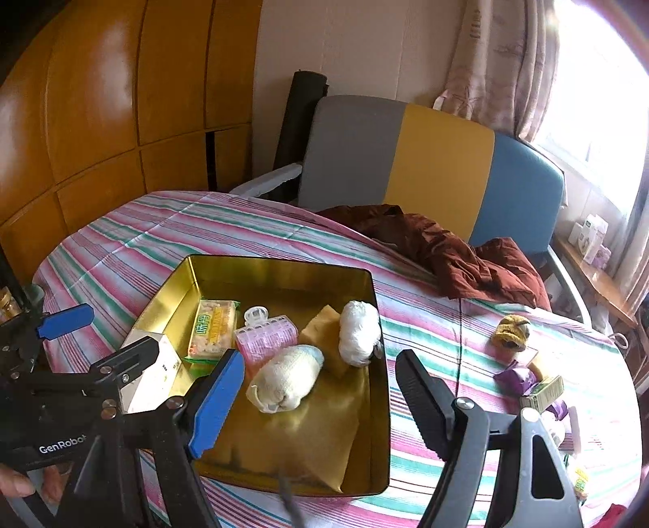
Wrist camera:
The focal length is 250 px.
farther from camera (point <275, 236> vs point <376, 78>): Point <376, 78>.
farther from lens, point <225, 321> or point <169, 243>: Point <169, 243>.
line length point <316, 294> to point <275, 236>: 7.3 inches.
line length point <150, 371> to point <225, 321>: 4.6 inches.
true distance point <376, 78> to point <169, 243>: 45.2 inches.
